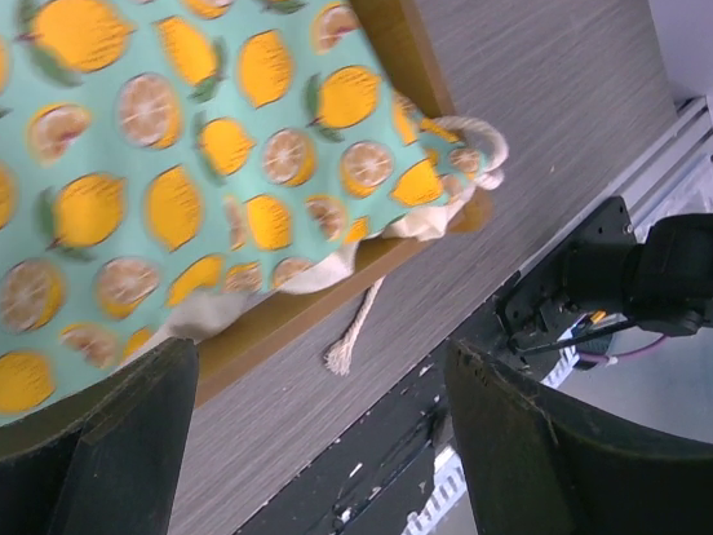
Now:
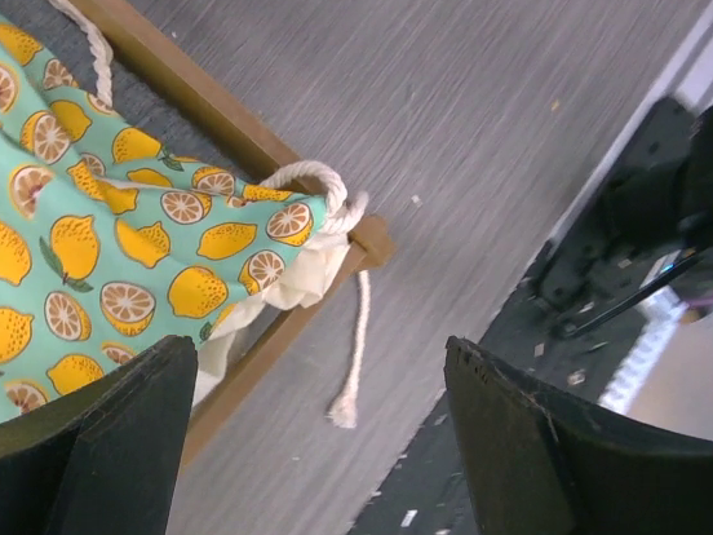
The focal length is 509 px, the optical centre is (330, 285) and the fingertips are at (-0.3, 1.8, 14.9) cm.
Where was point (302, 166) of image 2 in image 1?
[471, 122]
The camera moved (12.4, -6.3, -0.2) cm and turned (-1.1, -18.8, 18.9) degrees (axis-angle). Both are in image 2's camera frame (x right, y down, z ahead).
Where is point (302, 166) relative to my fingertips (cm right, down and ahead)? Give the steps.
Same point in image 1: (471, 122)
Lens distortion: small
Without the rotation = (471, 122) rotated by (1.1, 18.8, -18.9) degrees = (598, 15)
Disparity in x = 598 - 302 = 296 px
Pixels from centre = 598 - 330 = 268 px
Depth = (focal length * move right - pixels from centre * move ahead) / disparity = (509 * 12.4 - 268 * (-0.2)) / 296 = (6311.6 - (-53.6)) / 296 = 6365.2 / 296 = 21.5 cm
Right of the camera = (x - centre x) * depth / focal length = (302 - 330) * 21.5 / 509 = -1.2 cm
Down from the camera = (y - centre y) * depth / focal length = (166 - 285) * 21.5 / 509 = -5.0 cm
Offset = (right, down, depth) - fingertips = (-1.2, -5.0, 21.5) - (-0.3, 1.8, 14.9) = (-0.9, -6.8, 6.6) cm
Between the fingers? no
